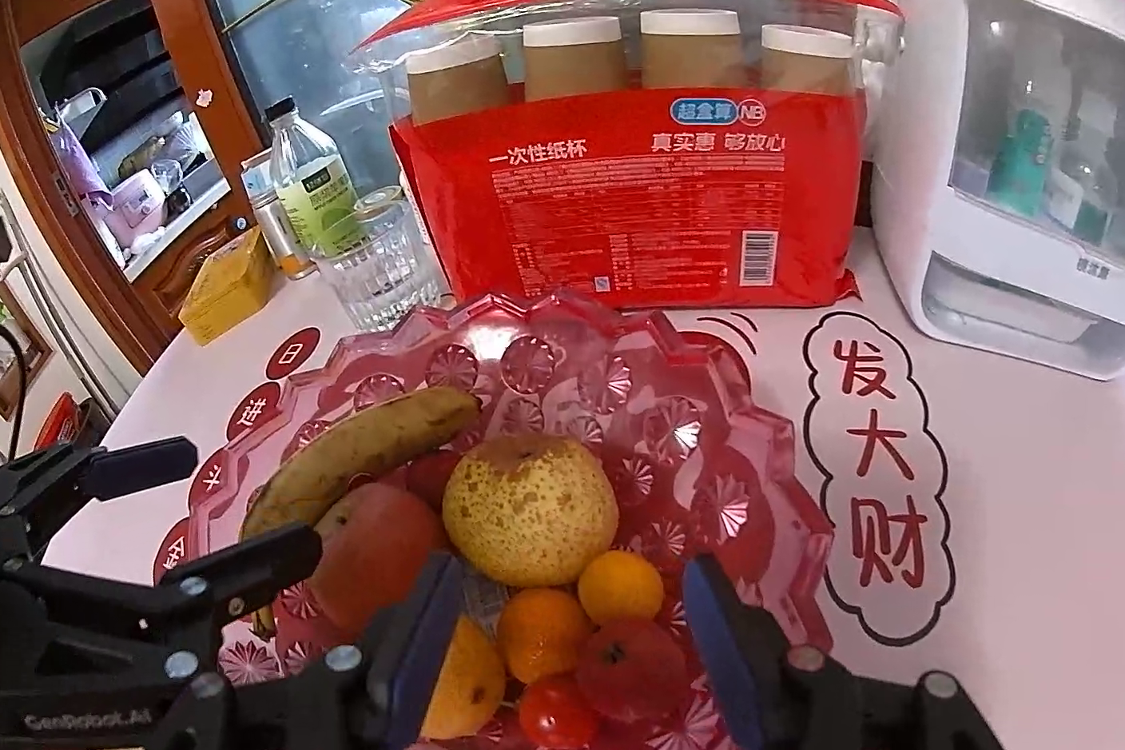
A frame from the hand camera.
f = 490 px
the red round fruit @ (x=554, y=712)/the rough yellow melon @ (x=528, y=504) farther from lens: the rough yellow melon
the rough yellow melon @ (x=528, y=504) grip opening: 7.0 centimetres
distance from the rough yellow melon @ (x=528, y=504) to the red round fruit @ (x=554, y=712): 7.5 centimetres
